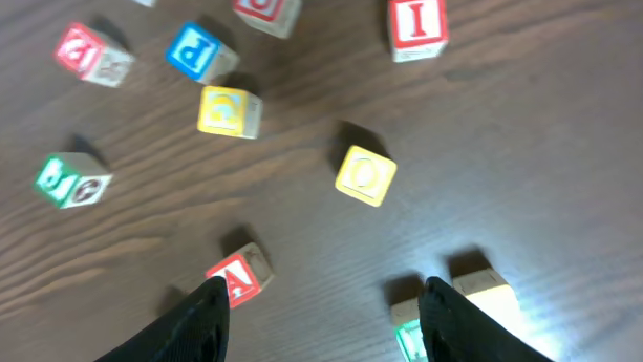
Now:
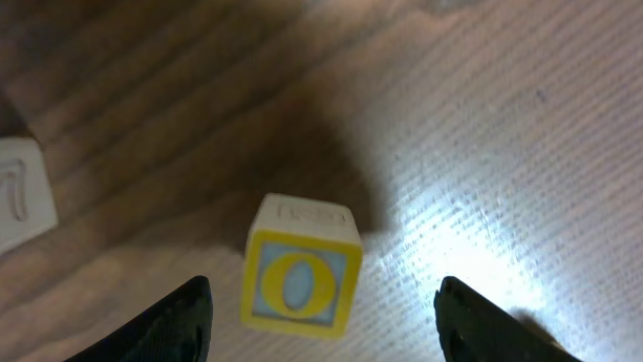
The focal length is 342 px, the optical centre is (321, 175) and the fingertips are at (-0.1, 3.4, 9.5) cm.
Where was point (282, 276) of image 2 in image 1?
[358, 169]
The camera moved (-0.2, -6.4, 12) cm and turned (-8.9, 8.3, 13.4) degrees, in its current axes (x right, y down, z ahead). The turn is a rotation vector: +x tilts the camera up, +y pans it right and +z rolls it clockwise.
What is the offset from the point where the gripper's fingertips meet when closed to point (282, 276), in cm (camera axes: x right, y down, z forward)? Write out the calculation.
Match in image 1: (358, 169)
Lens distortion: small
Without the rotation = (358, 169) rotated by (8.9, -8.3, -13.4) degrees = (300, 113)
Parallax in y = 113 - 276 = -163 px
Pixels from centre = 113 - 175 = -62 px
Depth = (focal length * move down - pixels from centre * move ahead) / parallax = (342 * (-6.4) - (-62) * 12) / (-163) = (-2188.8 - (-744)) / (-163) = -1444.8 / (-163) = 8.9 cm
Right of the camera = (x - centre x) * depth / focal length = (282 - 321) * 8.9 / 342 = -1.0 cm
Down from the camera = (y - centre y) * depth / focal length = (276 - 175) * 8.9 / 342 = 2.6 cm
From the fingertips = (right, down, depth) - fingertips = (-1.0, 2.6, 8.9) - (-0.1, 3.4, 9.5) = (-0.9, -0.8, -0.6) cm
Would closing now pinch that exact spot? yes
